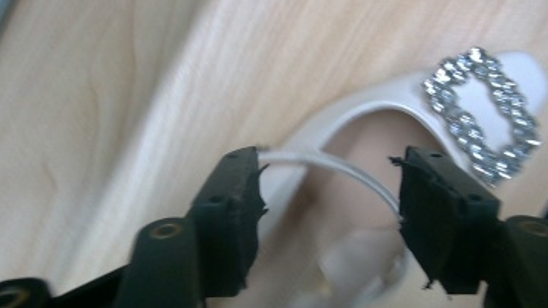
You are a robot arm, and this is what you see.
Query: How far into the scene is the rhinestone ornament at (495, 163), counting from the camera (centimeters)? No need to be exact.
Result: 19 centimeters.
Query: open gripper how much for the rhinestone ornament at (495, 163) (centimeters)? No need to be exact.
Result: 4 centimeters.
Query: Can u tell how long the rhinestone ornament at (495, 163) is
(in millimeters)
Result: 73 millimeters.
